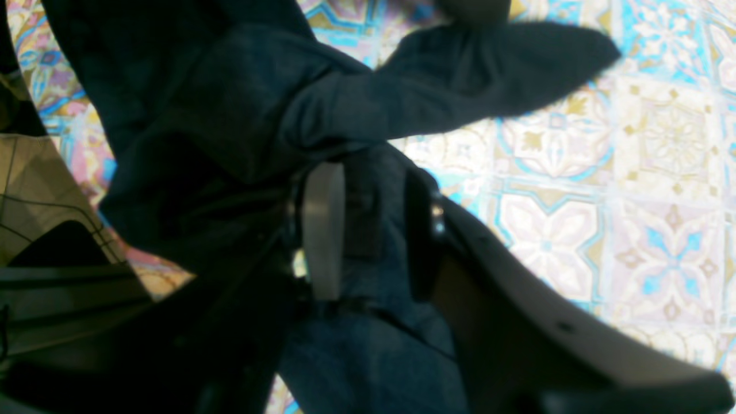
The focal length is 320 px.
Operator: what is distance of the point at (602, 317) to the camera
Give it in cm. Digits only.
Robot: 20.3
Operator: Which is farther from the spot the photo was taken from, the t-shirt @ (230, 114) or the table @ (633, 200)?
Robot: table
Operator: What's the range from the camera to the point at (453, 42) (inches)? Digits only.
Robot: 8.6
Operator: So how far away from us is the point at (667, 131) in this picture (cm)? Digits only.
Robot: 22.6
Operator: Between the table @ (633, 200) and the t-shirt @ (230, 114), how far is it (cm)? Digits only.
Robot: 26.9
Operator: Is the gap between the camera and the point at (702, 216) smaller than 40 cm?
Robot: yes
